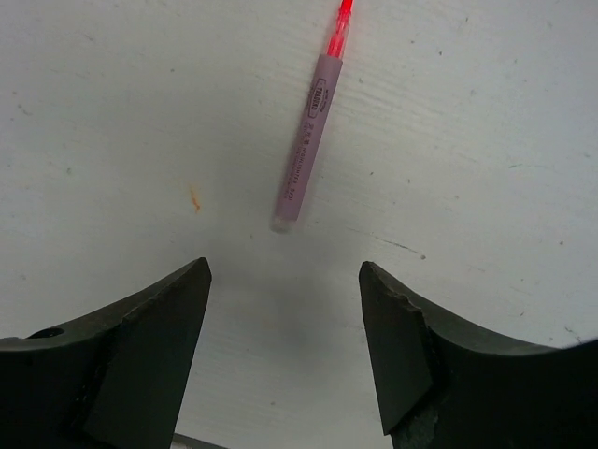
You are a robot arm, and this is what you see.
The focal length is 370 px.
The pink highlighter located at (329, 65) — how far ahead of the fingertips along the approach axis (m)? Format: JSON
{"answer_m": 0.076}
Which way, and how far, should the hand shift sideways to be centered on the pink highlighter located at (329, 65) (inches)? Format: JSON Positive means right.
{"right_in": 0.7}
